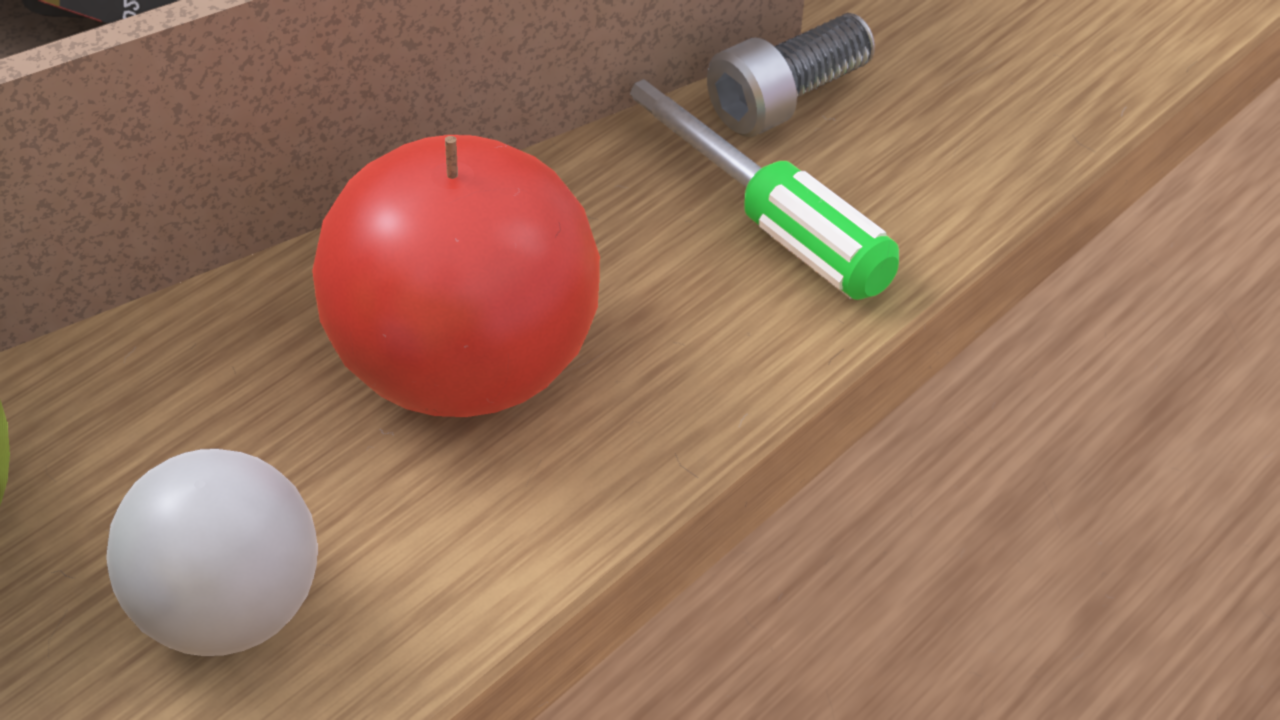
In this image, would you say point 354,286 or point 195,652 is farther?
point 354,286

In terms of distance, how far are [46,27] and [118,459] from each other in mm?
170

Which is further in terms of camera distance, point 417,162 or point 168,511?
point 417,162

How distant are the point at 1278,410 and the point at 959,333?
90.2cm

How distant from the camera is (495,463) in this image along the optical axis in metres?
0.456

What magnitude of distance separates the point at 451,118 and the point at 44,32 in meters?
0.134

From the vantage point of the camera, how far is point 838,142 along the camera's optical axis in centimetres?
54.2

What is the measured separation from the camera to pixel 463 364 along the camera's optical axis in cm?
43.0

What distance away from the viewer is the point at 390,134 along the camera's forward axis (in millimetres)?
505

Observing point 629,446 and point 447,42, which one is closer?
point 629,446

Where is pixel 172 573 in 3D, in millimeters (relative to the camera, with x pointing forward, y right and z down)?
(387, -92, 42)

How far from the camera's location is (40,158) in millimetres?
448

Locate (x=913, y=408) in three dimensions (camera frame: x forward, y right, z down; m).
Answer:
(1.338, 0.187, 0.033)

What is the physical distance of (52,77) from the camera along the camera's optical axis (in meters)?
0.436

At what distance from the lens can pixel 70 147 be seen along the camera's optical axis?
17.75 inches

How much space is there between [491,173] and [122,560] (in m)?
0.116

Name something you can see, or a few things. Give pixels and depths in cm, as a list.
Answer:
- screwdriver (792, 207): 49.7 cm

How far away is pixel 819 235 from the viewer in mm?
491
